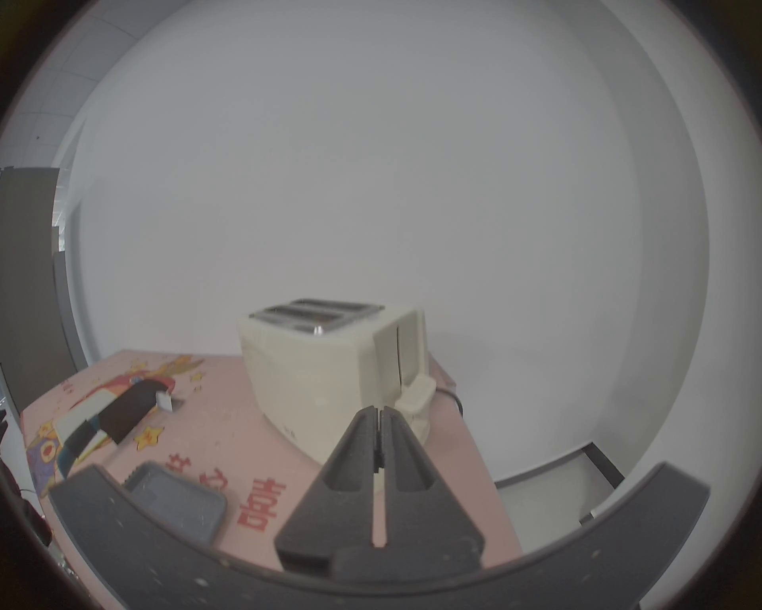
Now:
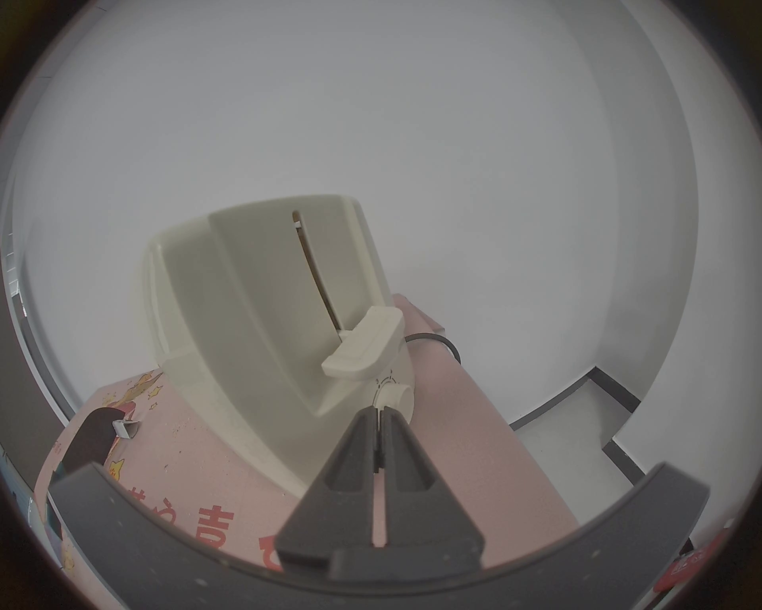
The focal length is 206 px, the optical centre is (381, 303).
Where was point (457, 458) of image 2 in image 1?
[448, 465]
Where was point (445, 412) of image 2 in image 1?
[446, 438]
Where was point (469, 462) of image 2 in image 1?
[454, 468]
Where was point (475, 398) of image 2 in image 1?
[467, 435]
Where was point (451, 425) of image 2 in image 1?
[448, 446]
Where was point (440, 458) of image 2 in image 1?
[438, 462]
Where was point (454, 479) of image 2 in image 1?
[444, 475]
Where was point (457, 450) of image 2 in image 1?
[449, 460]
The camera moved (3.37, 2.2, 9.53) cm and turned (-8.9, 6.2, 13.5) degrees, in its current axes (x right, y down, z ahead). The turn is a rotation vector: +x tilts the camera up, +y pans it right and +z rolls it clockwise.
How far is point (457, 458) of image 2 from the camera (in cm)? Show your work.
Match in image 1: (448, 465)
Lens distortion: too large to triangulate
Depth: about 10.2 cm
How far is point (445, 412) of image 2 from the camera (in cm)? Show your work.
Match in image 1: (446, 438)
Lens distortion: too large to triangulate
Depth: about 13.9 cm
